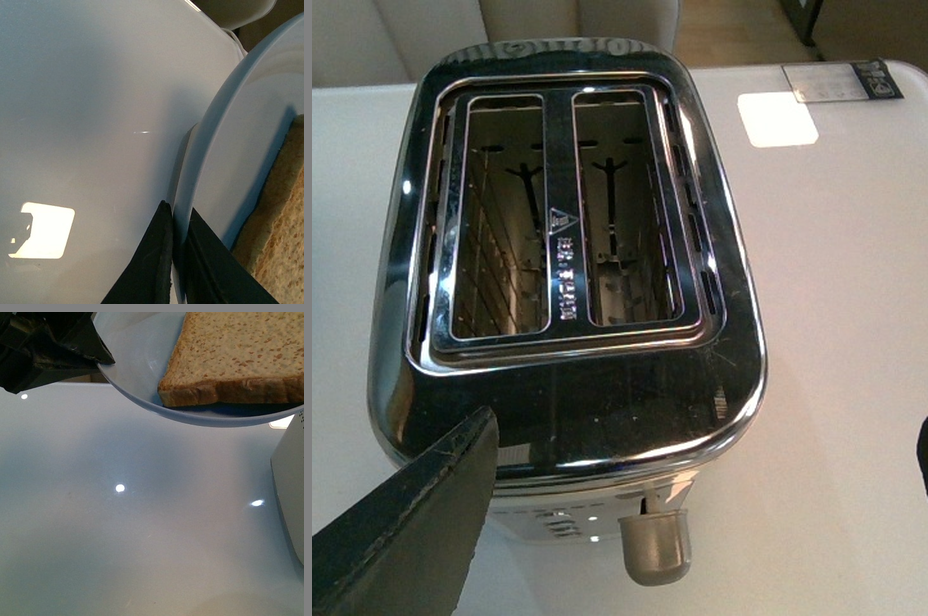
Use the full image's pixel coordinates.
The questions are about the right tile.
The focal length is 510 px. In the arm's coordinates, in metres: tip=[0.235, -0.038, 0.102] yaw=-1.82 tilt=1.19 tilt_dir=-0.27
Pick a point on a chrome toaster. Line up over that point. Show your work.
Chrome toaster: pixel (562, 256)
Where the gripper would land: (662, 578)
Error right in the image ≈ -0.047 m
Error up in the image ≈ 0.105 m
Image right, in the arm's axes = (cos(yaw), sin(yaw)) = (cos(-1.82), sin(-1.82)) = (-0.247, -0.969)
Image up, in the arm's axes = (-sin(yaw), cos(yaw)) = (0.969, -0.247)
Move = error right · image right + error up · image up = -0.047 · (-0.247, -0.969) + 0.105 · (0.969, -0.247) = (0.113, 0.020) m
Target = tip + move = (0.235, -0.038) + (0.113, 0.020) = (0.348, -0.018) m
Distance to move = √(0.113² + 0.020²) = 0.115 m
Lined up before moving (within 0.02 m)? 0.115 ≥ 0.02, so no
